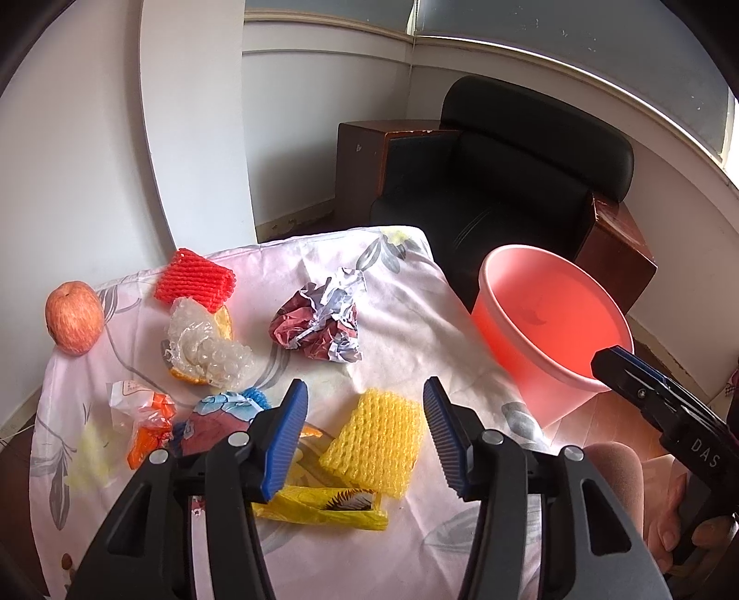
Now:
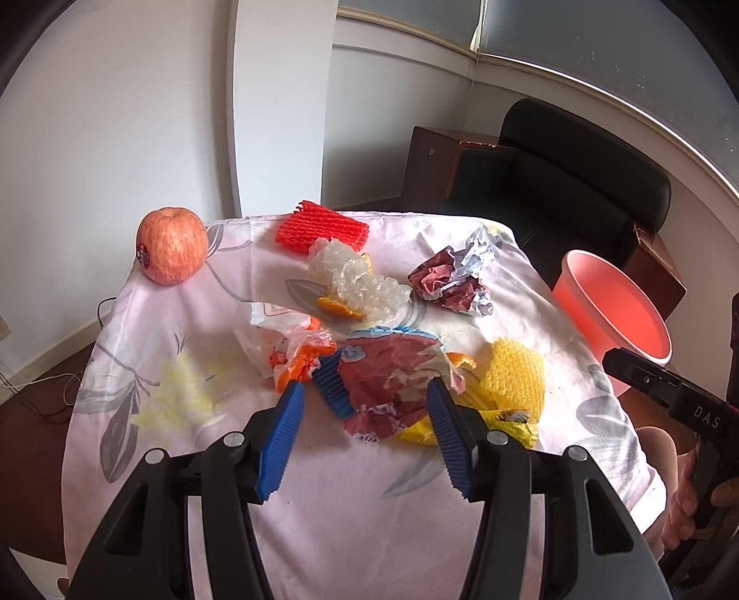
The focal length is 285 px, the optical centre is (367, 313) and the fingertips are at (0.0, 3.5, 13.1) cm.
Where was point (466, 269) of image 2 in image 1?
[330, 308]
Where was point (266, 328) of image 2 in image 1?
[119, 410]
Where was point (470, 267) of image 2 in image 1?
[336, 305]
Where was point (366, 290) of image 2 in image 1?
[205, 357]
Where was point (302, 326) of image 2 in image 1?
[145, 406]
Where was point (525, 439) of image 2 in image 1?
[365, 529]
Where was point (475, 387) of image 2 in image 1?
[315, 462]
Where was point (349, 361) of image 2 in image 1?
[186, 438]
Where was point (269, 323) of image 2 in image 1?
[124, 404]
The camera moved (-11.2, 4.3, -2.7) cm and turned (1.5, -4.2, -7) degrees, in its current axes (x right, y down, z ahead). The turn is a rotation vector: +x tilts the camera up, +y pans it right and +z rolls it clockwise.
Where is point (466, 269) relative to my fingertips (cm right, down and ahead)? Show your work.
In image 1: (330, 308)
Lens distortion: small
With the camera's turn undone = (330, 308) rotated by (-1.5, 4.2, 7) degrees = (351, 312)
Shift in x = 351 - 466 = -115 px
Pixels from centre = 351 - 367 = -16 px
Depth = (focal length · move right - pixels from centre · move ahead) / shift = (285 · (-11.2) - (-16) · (-2.7)) / (-115) = (-3192 - 43.2) / (-115) = -3235.2 / (-115) = 28.1 cm
Right of the camera ≈ 10.2 cm
Down from the camera ≈ -4.5 cm
From the fingertips = (right, down, depth) - fingertips = (10.2, -4.5, 28.1) - (0.0, 3.5, 13.1) = (10.2, -8.0, 15.0) cm
Between the fingers? no
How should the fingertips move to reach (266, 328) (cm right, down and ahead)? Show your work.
In image 1: (119, 410)
Lens distortion: too large to triangulate
Depth by eye ≈ 17.8 cm
Right of the camera ≈ -6.6 cm
Down from the camera ≈ 1.0 cm
From the fingertips = (right, down, depth) - fingertips = (-6.6, 1.0, 17.8) - (0.0, 3.5, 13.1) = (-6.6, -2.5, 4.7) cm
Between the fingers? no
